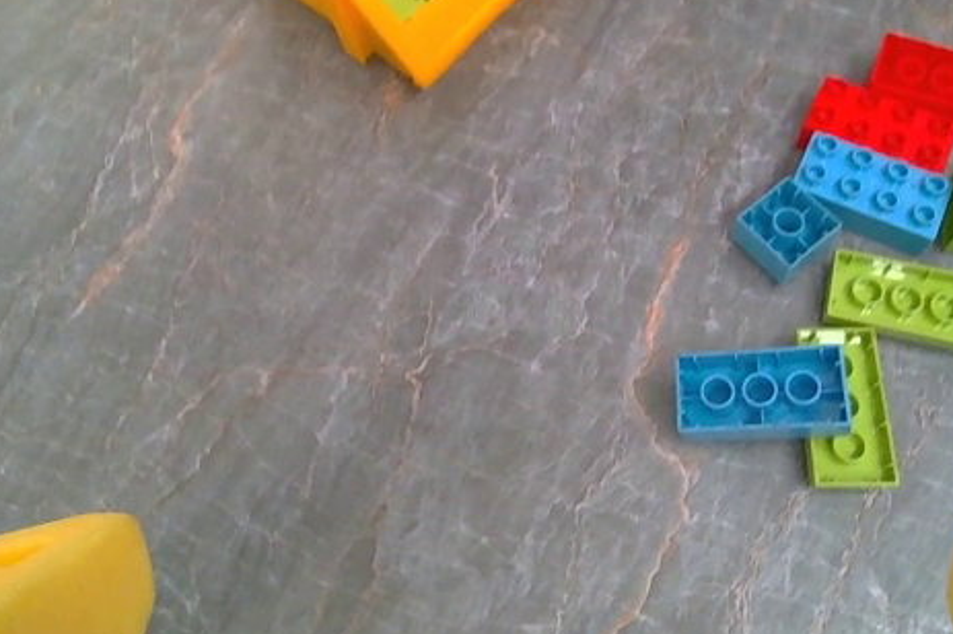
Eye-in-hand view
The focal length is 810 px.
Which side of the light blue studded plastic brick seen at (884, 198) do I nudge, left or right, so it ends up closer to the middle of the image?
Right.

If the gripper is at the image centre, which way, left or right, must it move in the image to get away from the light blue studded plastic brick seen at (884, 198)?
Left.

